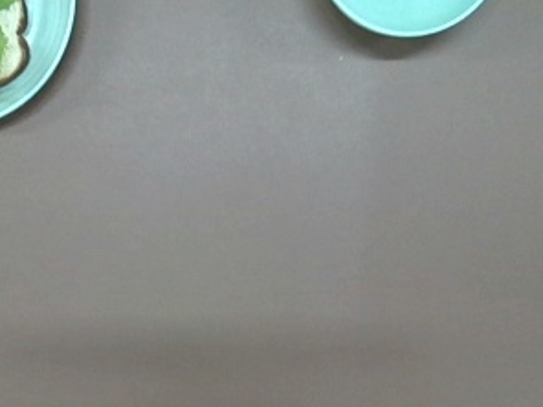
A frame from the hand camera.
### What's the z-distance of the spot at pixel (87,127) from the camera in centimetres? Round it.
Approx. 57 cm

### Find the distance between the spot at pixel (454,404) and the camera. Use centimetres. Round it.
Approx. 59 cm

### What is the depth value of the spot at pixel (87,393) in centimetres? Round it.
Approx. 57 cm

